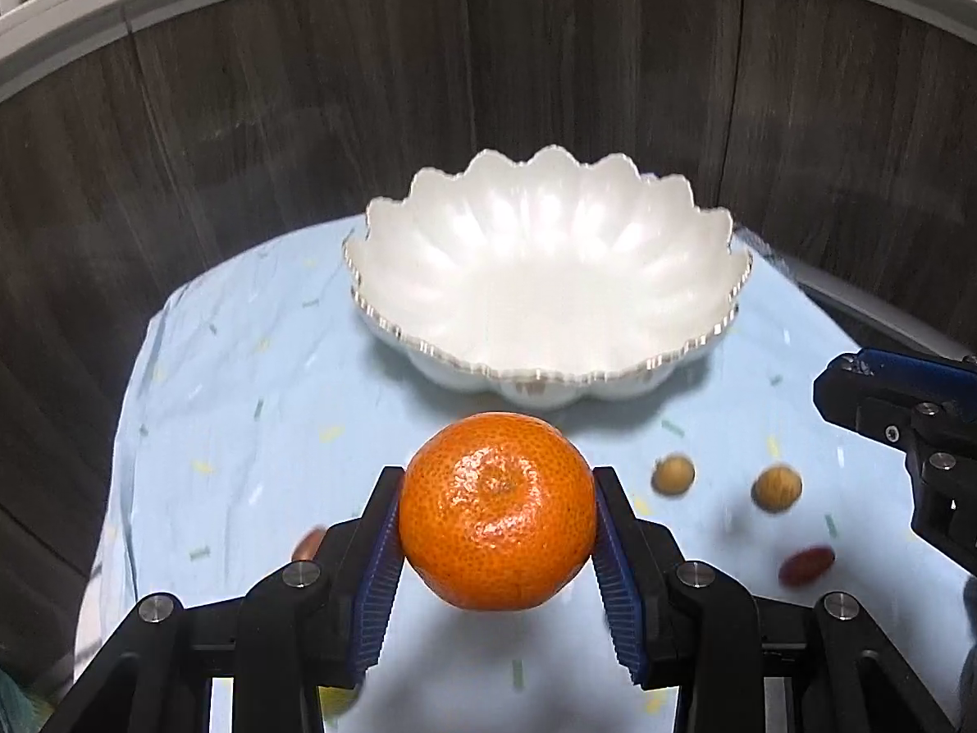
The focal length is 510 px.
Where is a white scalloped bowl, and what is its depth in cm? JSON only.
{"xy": [545, 280], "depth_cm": 40.4}
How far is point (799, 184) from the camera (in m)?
0.449
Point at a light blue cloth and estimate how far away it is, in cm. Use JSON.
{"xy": [263, 417], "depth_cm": 31.7}
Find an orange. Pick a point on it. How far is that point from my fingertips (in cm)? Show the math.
Where the fingertips would meet: at (495, 481), depth: about 13.1 cm
Orange: at (495, 506), depth: about 9.3 cm
Forward = object depth - fingertip depth = 9.3 - 13.1 = -3.8 cm
Right of the fingertips: about 0.0 cm
Down from the fingertips: about -0.5 cm
Total distance = sqrt(forward^2 + right^2 + down^2) = sqrt((-3.8)^2 + 0.0^2 + (-0.5)^2) = 3.8 cm
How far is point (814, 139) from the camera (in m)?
0.408
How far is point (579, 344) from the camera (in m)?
0.347
